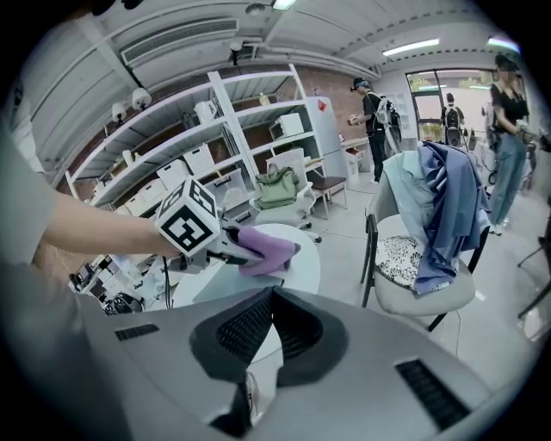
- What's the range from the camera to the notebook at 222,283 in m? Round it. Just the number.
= 0.3
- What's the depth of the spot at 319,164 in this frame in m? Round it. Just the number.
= 1.6
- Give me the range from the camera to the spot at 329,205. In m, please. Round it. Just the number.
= 1.8
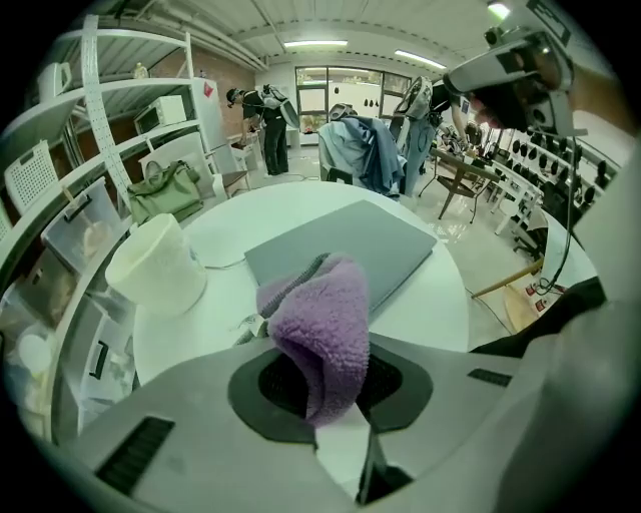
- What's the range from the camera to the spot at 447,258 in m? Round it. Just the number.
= 0.2
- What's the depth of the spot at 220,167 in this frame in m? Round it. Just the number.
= 1.5
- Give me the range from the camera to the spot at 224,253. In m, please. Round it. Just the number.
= 0.2
